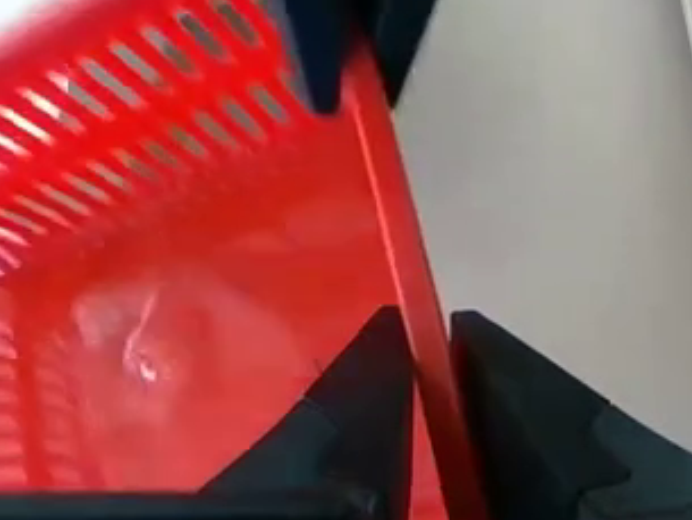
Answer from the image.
How far back from the lens is the spot at pixel (209,437)?
A. 0.17 m
B. 0.30 m
A
how far away is the spot at pixel (175,441) from the camera in this shot
A. 0.18 m
B. 0.13 m
A
which is nearer, the spot at pixel (330,278) or the spot at pixel (522,73)
A. the spot at pixel (522,73)
B. the spot at pixel (330,278)
B
Could you estimate how far the spot at pixel (325,203) is from the camera?
A. 0.32 m
B. 0.17 m
B
If you measured straight from the spot at pixel (73,282) to the spot at pixel (522,73) with a ruler, what would you get?
A. 0.05 m
B. 0.02 m
C. 0.25 m
D. 0.12 m
C
